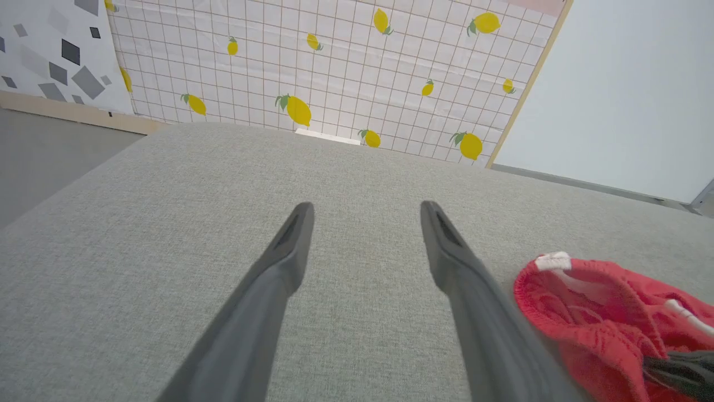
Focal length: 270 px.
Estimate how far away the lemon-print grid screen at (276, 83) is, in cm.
85.0
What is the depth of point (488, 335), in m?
0.069
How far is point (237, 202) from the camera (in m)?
0.268
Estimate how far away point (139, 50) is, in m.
0.811
